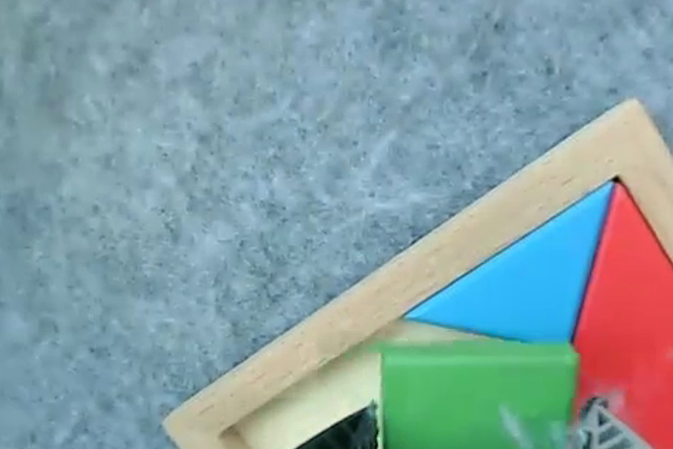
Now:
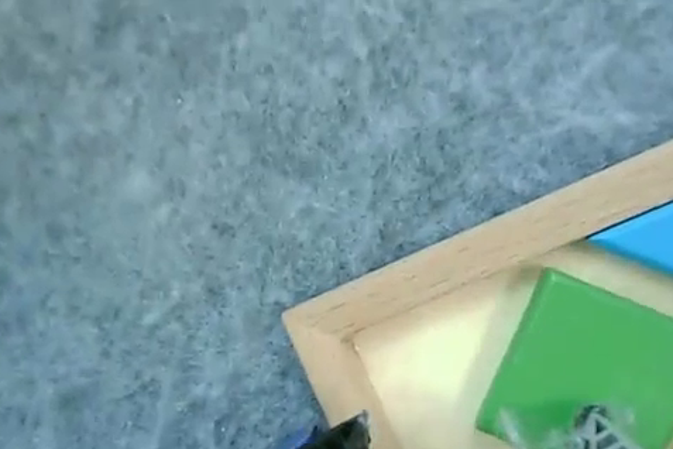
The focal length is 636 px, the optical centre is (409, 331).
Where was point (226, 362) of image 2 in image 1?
out of view
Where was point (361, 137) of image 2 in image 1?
[194, 253]
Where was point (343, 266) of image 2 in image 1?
[210, 364]
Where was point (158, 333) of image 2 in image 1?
[71, 447]
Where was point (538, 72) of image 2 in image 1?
[332, 169]
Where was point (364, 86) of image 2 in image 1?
[182, 210]
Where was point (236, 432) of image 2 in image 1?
out of view
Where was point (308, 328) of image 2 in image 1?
[189, 429]
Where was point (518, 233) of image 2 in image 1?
[343, 321]
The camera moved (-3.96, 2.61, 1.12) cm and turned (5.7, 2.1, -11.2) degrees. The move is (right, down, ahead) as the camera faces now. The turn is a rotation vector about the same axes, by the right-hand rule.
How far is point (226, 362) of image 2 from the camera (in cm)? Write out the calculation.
Match in image 1: out of view, so can't triangulate
Depth ~ 14.0 cm
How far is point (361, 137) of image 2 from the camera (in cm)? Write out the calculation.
Match in image 1: (194, 253)
Lens distortion: small
Without the rotation = (194, 253) rotated by (-5.7, -2.1, 11.2) degrees = (183, 273)
Disparity in x = 183 - 361 = -178 px
Pixels from centre = 183 - 409 = -226 px
Depth = (focal length * move right - pixels from centre * move ahead) / disparity = (636 * (-3.96) - (-226) * 1.12) / (-178) = (-2518.56 - (-253.12)) / (-178) = -2265.44 / (-178) = 12.7 cm
